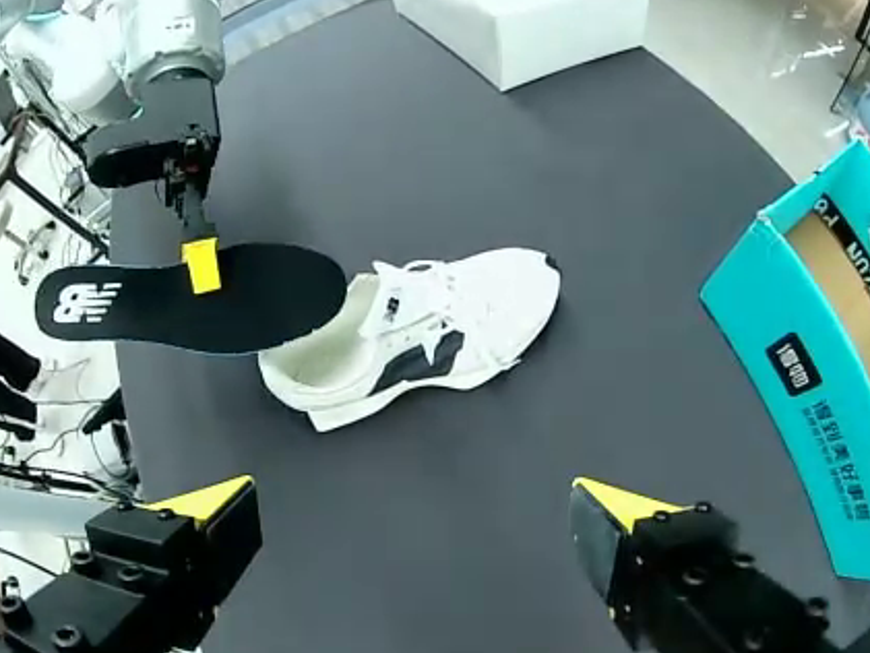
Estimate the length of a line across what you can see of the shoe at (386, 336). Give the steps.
Physical size ~ 28.4 cm
Opposite edges: (260, 374), (561, 284)
Apparent size = sqrt((561 - 260)**2 + (374 - 284)**2) = 314 px
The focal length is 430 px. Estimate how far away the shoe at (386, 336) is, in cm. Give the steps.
Distance from the camera = focal length * physical size / apparent size = 430 * 28.4 / 314 = 38.9 cm
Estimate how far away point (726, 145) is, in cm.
46.6
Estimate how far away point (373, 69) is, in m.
0.638
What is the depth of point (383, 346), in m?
0.337
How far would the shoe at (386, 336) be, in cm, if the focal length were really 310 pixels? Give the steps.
Distance from the camera = focal length * physical size / apparent size = 310 * 28.4 / 314 = 28.0 cm
